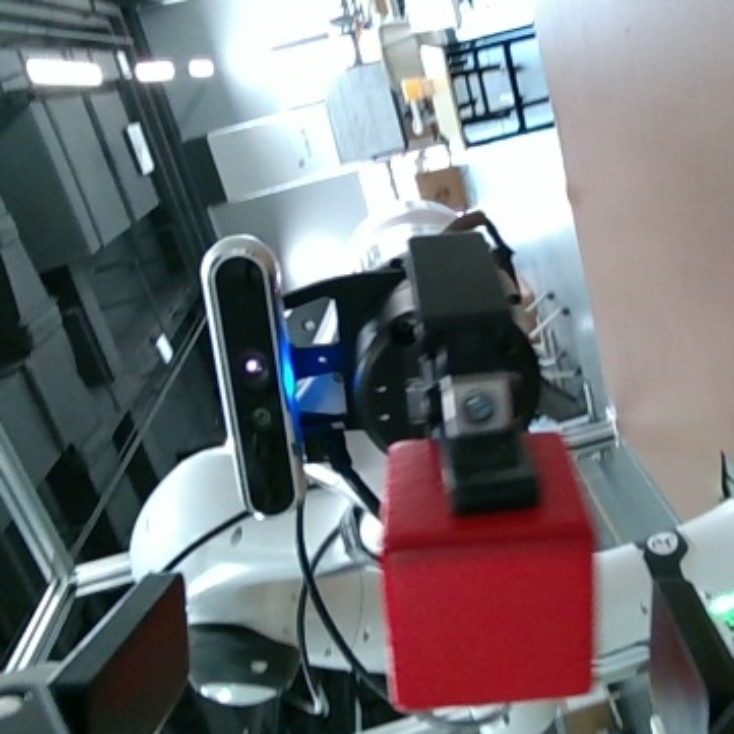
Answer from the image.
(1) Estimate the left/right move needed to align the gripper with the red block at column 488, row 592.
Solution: Right: 13 mm
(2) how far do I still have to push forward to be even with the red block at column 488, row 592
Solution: Roughly 20 mm
